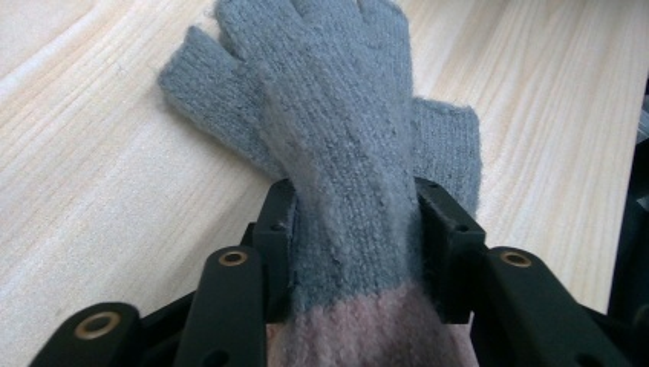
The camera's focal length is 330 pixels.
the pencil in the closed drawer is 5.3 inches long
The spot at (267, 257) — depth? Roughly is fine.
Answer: around 74 mm
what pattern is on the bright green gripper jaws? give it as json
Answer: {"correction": "the gripper jaws are black, not bright green", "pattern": "none, they're plain apart from the round brass-coloured fittings"}
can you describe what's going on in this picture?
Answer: a black gripper is closed around some grey knitted gloves with a pinkish cuff, which look like a pair stacked together. they're over a pale wood-grain surface, and there's something dark at the right edge.
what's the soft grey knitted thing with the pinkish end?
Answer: a knitted glove
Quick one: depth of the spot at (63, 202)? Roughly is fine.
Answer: around 99 mm
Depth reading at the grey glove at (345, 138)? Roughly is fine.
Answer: around 84 mm
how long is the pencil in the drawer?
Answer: 5.3 inches
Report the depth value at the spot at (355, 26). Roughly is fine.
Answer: around 101 mm
